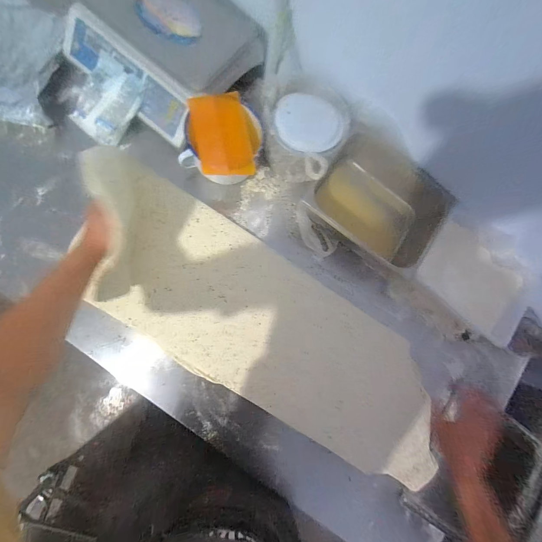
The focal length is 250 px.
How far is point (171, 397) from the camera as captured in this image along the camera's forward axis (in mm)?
587

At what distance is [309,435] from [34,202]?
83.5 cm

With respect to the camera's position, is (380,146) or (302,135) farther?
(380,146)

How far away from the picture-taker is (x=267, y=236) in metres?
0.65

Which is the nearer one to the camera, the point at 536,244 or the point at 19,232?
the point at 19,232

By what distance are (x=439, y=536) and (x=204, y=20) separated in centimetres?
139.9

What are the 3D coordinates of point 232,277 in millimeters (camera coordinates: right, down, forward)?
(-94, 15, 619)

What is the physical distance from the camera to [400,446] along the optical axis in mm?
657

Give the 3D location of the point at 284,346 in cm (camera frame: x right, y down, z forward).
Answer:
(3.2, 18.4, 61.8)

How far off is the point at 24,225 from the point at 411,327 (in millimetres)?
981

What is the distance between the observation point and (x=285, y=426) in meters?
0.61

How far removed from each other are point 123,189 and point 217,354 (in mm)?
399

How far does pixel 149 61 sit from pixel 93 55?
13.3 cm

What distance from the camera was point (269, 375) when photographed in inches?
23.65

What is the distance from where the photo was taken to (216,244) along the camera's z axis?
0.62 metres

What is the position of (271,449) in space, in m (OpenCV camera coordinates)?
(0.002, 0.431, 0.610)

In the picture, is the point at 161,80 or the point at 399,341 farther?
the point at 399,341

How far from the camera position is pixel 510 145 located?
631 mm

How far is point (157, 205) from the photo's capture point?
0.59 m

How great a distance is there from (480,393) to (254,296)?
0.69 metres

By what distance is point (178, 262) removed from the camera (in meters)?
0.60
